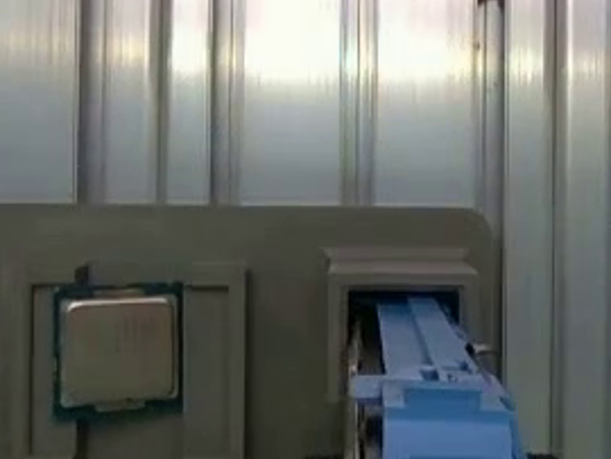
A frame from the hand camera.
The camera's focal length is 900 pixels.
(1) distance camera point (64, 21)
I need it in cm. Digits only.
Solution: 27.2
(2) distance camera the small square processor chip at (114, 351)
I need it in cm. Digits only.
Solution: 25.9
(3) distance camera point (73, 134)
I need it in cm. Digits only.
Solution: 27.4
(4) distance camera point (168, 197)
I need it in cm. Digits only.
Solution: 27.4
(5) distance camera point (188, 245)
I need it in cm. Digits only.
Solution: 26.3
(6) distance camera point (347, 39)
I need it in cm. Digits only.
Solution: 27.0
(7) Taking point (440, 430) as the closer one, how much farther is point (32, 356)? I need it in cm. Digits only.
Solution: 12.8
